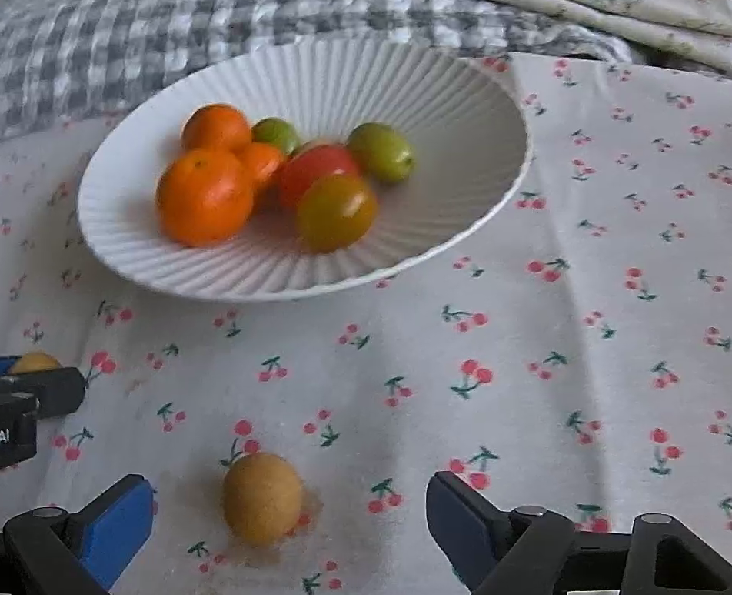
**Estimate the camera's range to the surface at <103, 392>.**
8.7 inches

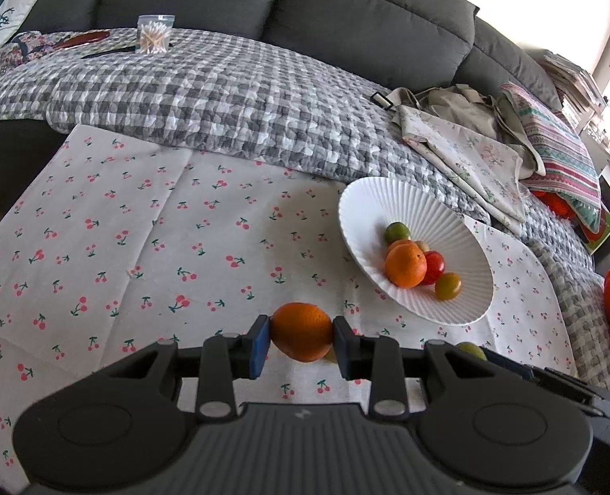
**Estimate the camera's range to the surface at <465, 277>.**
12.9 inches

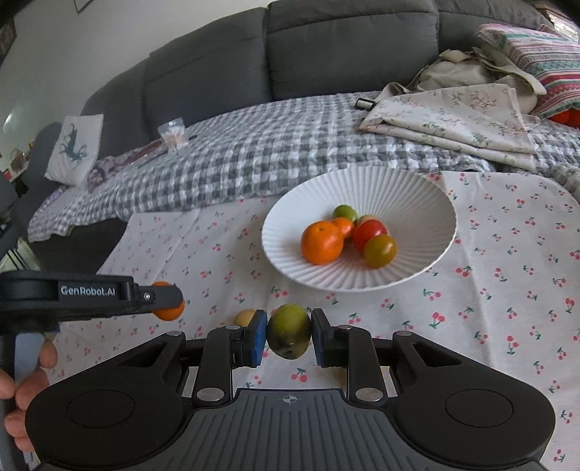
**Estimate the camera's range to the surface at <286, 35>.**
28.0 inches

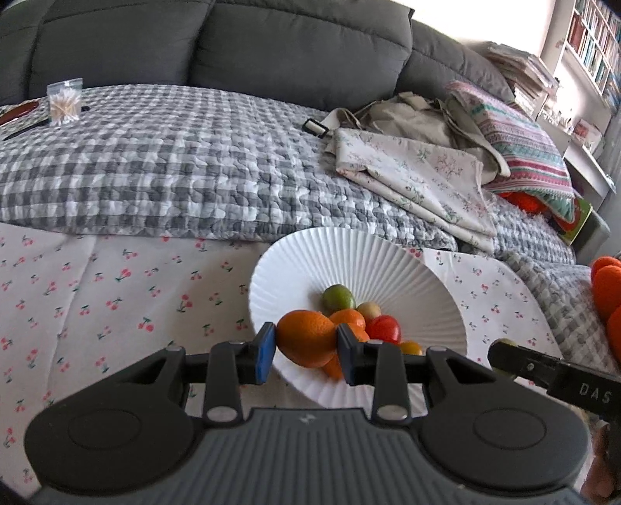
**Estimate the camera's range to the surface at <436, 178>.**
19.5 inches

